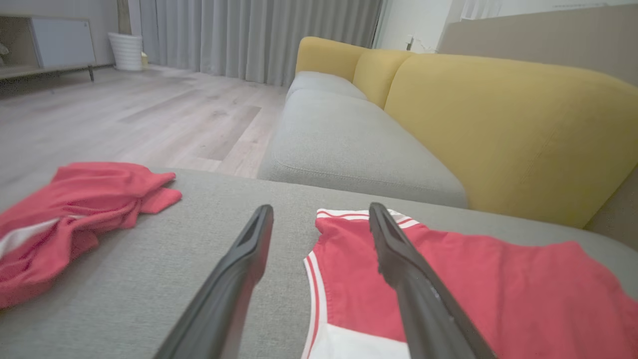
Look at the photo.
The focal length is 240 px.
Query: How much depth separates the garment near (498,294) from the point at (109,23), in cm? Leave out the unit.
Result: 222.6
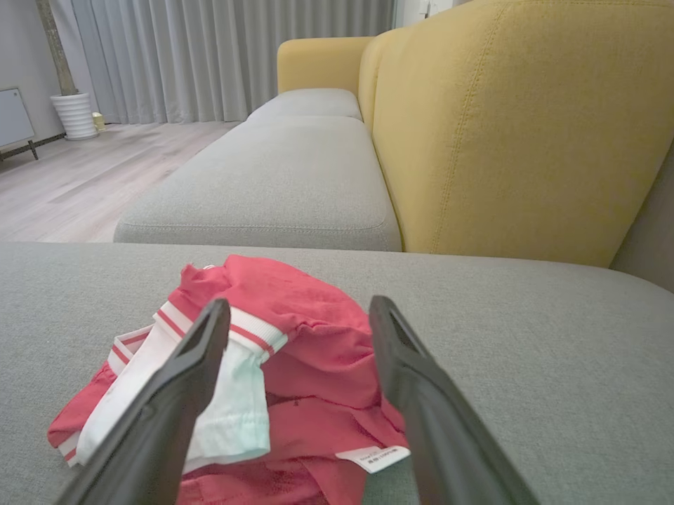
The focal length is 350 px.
Query: How much depth separates the point at (184,398) from the yellow backrest near (512,140), in cm? Leave out the unit.
Result: 42.1
